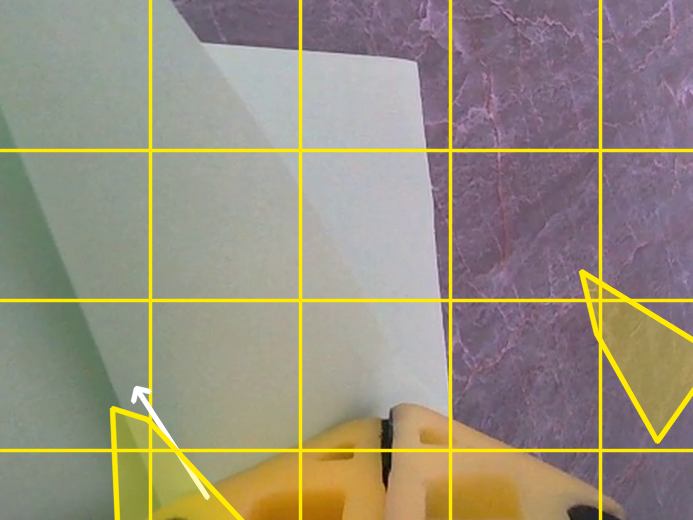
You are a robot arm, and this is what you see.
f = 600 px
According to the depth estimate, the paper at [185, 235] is 7 centimeters from the camera.
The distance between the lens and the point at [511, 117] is 13 centimeters.
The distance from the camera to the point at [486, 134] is 13 centimeters.
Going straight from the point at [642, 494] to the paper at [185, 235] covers 16 centimeters.
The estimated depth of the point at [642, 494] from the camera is 17 centimeters.
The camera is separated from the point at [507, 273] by 13 centimeters.
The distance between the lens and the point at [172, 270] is 7 centimeters.
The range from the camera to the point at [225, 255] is 8 centimeters.
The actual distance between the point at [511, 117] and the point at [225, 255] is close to 8 centimeters.
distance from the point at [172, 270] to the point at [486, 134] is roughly 8 centimeters
